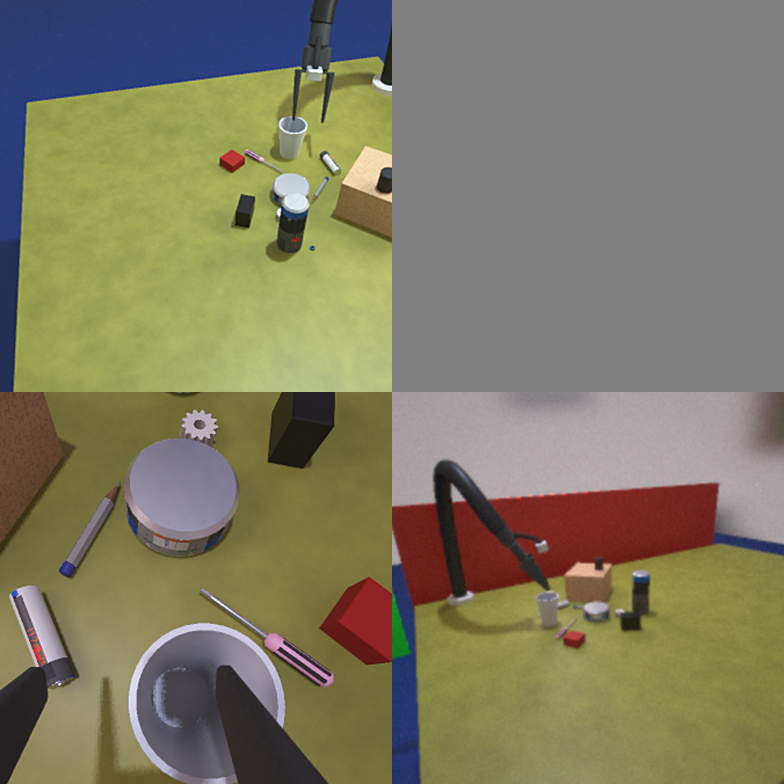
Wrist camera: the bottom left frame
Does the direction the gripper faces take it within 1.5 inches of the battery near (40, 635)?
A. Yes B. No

B. No

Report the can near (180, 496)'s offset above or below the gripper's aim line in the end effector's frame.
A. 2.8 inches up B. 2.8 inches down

A. 2.8 inches up

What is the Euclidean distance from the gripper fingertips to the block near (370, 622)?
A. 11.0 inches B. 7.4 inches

B. 7.4 inches

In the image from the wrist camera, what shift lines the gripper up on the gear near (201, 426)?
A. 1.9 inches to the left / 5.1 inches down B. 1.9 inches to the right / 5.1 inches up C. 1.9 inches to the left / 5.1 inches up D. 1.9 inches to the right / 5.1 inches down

B. 1.9 inches to the right / 5.1 inches up

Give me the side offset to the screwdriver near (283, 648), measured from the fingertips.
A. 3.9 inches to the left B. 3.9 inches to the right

B. 3.9 inches to the right

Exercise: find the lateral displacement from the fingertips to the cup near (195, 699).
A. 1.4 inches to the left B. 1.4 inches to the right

B. 1.4 inches to the right

